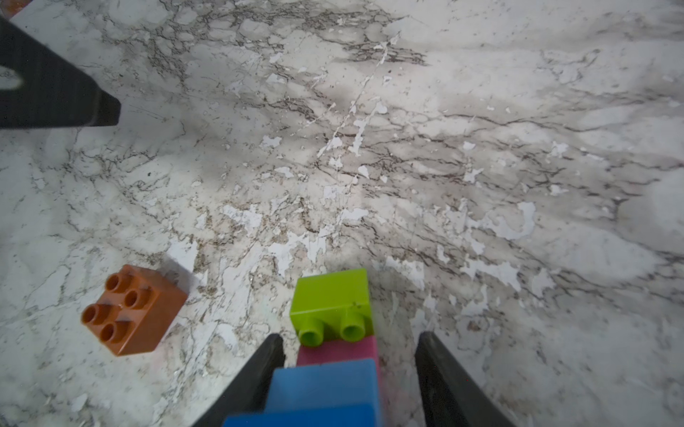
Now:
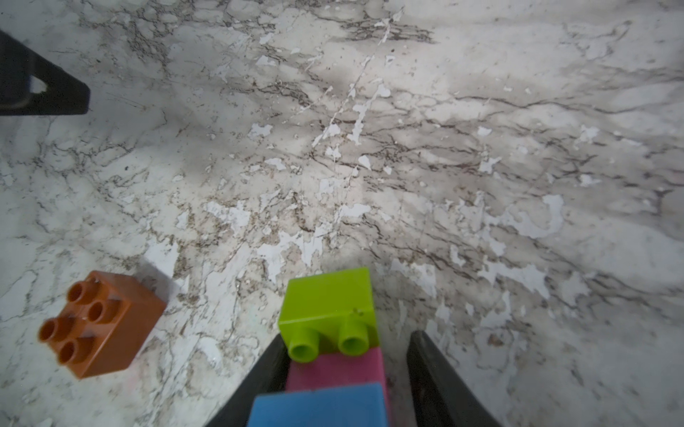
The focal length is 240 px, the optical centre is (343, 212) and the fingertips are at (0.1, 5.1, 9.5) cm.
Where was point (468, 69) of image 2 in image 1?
[456, 90]
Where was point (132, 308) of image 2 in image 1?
[160, 297]
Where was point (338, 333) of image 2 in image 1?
[339, 323]
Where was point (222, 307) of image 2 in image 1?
[237, 298]
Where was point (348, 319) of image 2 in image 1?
[348, 311]
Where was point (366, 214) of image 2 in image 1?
[364, 217]
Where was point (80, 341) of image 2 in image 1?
[118, 324]
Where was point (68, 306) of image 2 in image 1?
[105, 295]
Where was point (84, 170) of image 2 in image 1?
[110, 175]
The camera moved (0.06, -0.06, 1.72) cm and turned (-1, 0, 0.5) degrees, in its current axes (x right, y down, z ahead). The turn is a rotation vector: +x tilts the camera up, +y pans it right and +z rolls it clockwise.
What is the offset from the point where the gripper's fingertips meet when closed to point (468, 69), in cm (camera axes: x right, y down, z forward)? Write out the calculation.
Same point in image 1: (456, 90)
Lens distortion: small
Without the rotation = (456, 90) rotated by (1, 0, -0.5) degrees = (456, 84)
Shift in y = 84 − 69 = 15 px
Pixels from centre = 84 − 212 = -128 px
Depth = (focal length × move down − pixels from centre × move ahead) / shift = (240 × (-0.06) − (-128) × 1.72) / 15 = (-14.4 − (-220.16)) / 15 = 205.76 / 15 = 13.7 cm
Right of the camera ≈ 7.1 cm
Down from the camera ≈ -7.6 cm
From the fingertips = (right, down, depth) − fingertips = (7.1, -7.6, 13.7) − (0.1, 5.1, 9.5) = (7.0, -12.7, 4.2) cm
Between the fingers? no
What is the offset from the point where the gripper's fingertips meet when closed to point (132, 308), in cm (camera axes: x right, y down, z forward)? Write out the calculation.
Same point in image 1: (160, 297)
Lens distortion: small
Without the rotation = (160, 297) rotated by (1, 0, -0.5) degrees = (162, 294)
Shift in x = 162 − 132 = 30 px
Pixels from centre = 162 − 343 = -181 px
Depth = (focal length × move right − pixels from centre × move ahead) / shift = (240 × 0.06 − (-181) × 1.72) / 30 = (14.4 − (-311.32)) / 30 = 325.72 / 30 = 10.9 cm
Right of the camera ≈ -9.6 cm
Down from the camera ≈ 4.1 cm
From the fingertips = (right, down, depth) − fingertips = (-9.6, 4.1, 10.9) − (0.1, 5.1, 9.5) = (-9.7, -1.0, 1.4) cm
Between the fingers? no
